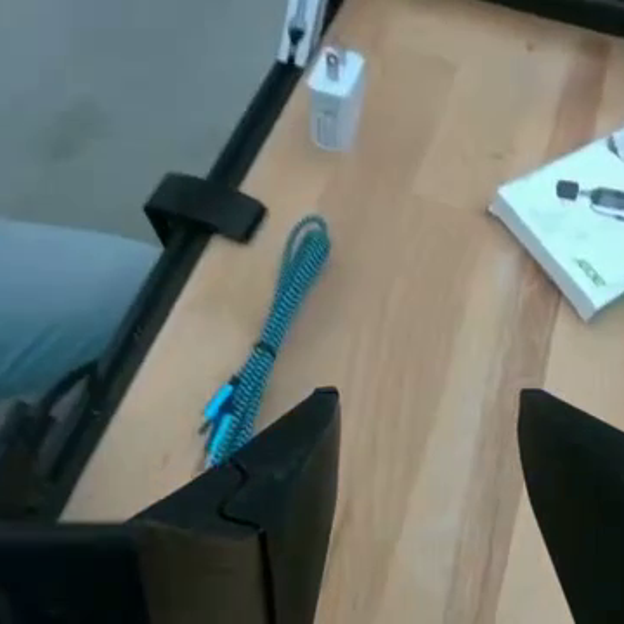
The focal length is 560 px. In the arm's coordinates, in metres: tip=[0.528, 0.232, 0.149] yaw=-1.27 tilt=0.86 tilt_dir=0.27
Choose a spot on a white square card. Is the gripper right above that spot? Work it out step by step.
White square card: at (617, 212)
Spot straight below the gripper: (385, 525)
Error right in the image ≈ 0.125 m
Error up in the image ≈ 0.156 m
Image right, in the arm's axes = (cos(yaw), sin(yaw)) = (cos(-1.27), sin(-1.27)) = (0.296, -0.955)
Image up, in the arm's axes = (-sin(yaw), cos(yaw)) = (0.955, 0.296)
Move = error right * image right + error up * image up = 0.125 * (0.296, -0.955) + 0.156 * (0.955, 0.296) = (0.186, -0.073) m
New position = tip + move = (0.528, 0.232) + (0.186, -0.073) = (0.714, 0.159) m
Distance to move = sqrt(0.186^2 + (-0.073)^2) = 0.200 m
Lined up (within 0.02 m)? 0.200 >= 0.02, so no
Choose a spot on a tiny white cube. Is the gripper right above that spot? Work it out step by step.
Tiny white cube: at (333, 91)
Spot straight below the gripper: (385, 525)
Error right in the image ≈ -0.028 m
Error up in the image ≈ 0.204 m
Image right, in the arm's axes = (cos(yaw), sin(yaw)) = (cos(-1.27), sin(-1.27)) = (0.296, -0.955)
Image up, in the arm's axes = (-sin(yaw), cos(yaw)) = (0.955, 0.296)
Move = error right * image right + error up * image up = -0.028 * (0.296, -0.955) + 0.204 * (0.955, 0.296) = (0.187, 0.087) m
New position = tip + move = (0.528, 0.232) + (0.187, 0.087) = (0.715, 0.319) m
Distance to move = sqrt(0.187^2 + 0.087^2) = 0.206 m
Lined up (within 0.02 m)? 0.206 >= 0.02, so no
